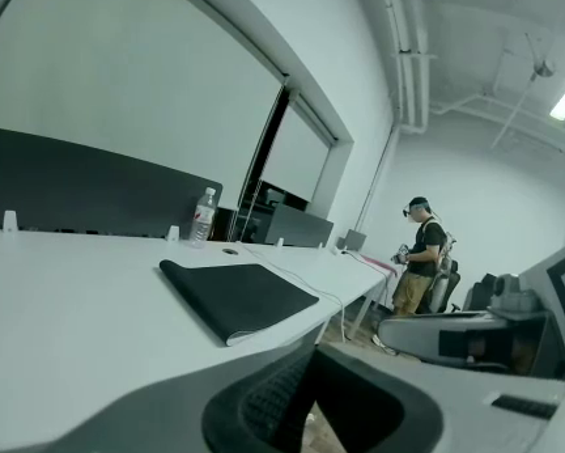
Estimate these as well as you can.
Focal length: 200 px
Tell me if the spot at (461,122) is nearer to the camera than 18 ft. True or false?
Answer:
true
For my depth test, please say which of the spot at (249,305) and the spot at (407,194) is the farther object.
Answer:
The spot at (407,194) sits farther back.
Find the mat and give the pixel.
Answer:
(239,292)
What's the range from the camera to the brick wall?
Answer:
I don't see the brick wall anywhere in the frame.
